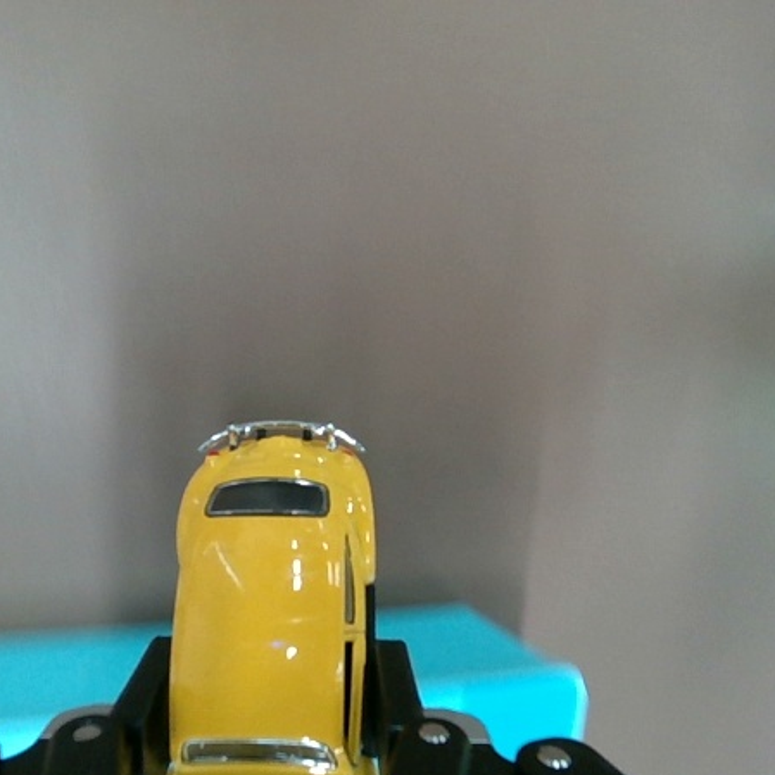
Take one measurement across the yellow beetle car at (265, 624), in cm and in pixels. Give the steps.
Physical size ≈ 4.1 cm
Edges: (173, 624), (371, 624)
Size in the image = 371 - 173 = 198 px
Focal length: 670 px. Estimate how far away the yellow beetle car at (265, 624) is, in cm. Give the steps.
Distance = focal length · physical size / size in the image = 670 · 4.1 / 198 = 13.9 cm
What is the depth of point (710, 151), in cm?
42.2
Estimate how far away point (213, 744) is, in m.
0.123
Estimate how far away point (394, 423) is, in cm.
38.9
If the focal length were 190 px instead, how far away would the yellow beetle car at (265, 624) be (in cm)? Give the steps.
Distance = focal length · physical size / size in the image = 190 · 4.1 / 198 = 3.9 cm
